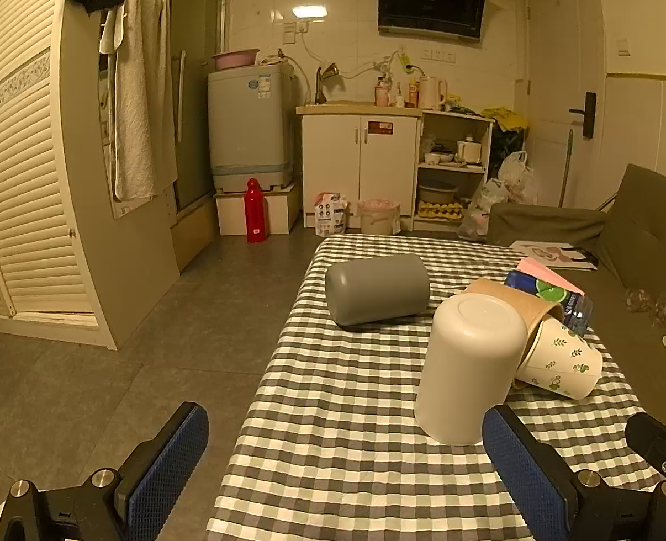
Of the grey cup at (375, 290) and the leaf-printed paper cup at (561, 366), the camera is farther from the grey cup.
In the comparison between the spot at pixel (528, 67) and the table at (357, 485), the closer to the camera is the table at (357, 485).
The range from the camera to the white cup at (470, 369) is 19.5 cm.
A straight line from the spot at pixel (585, 164) to the spot at pixel (331, 107) would be 147.8 cm long.
